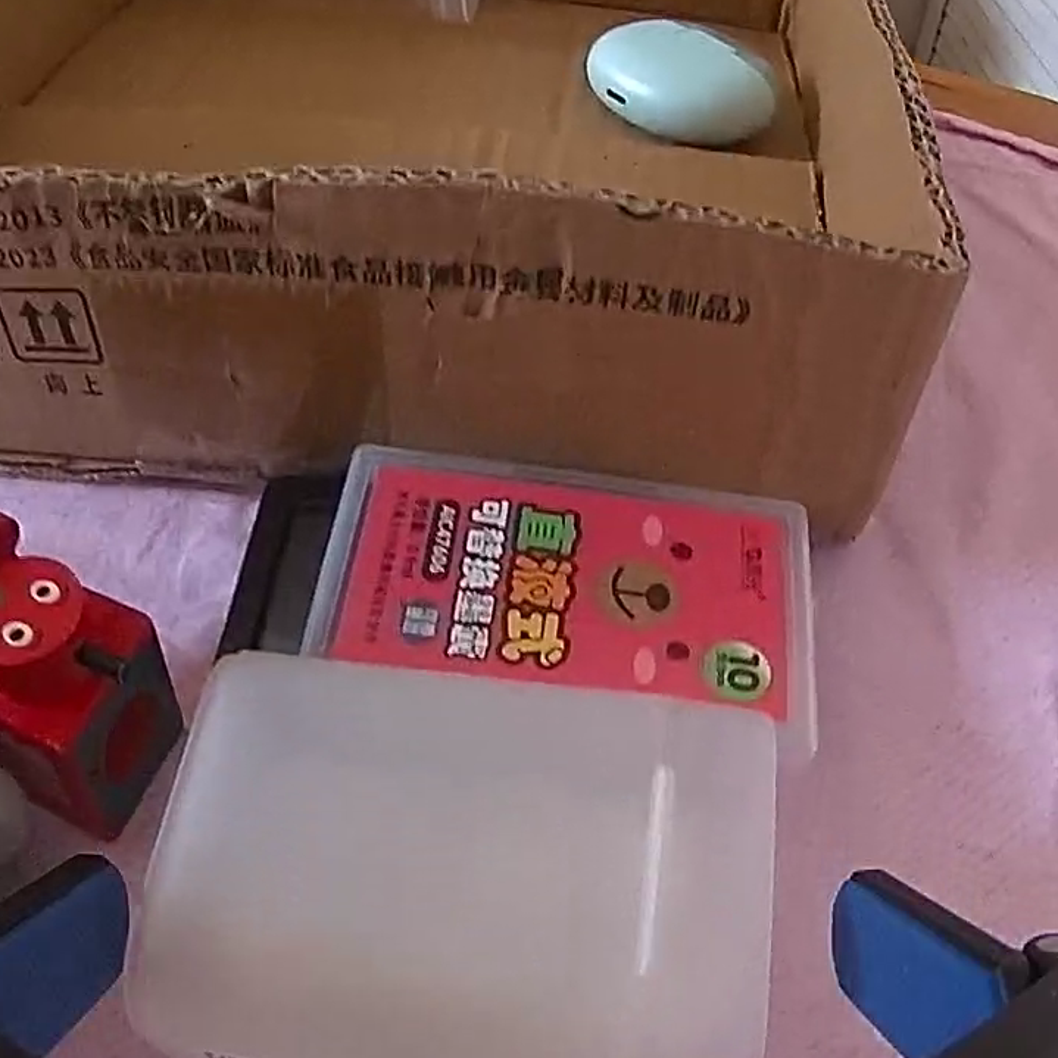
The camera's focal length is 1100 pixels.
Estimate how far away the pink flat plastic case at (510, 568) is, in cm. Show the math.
True span ≈ 8.8 cm
Opposite edges: (334, 530), (811, 635)
Span in pixels = √((811 − 334)² + (635 − 530)²) = 488 px
Depth = focal length × true span / span in pixels = 1100 × 8.8 / 488 = 19.8 cm
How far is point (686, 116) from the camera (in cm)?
27.8
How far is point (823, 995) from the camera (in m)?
0.170
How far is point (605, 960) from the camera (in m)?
0.134
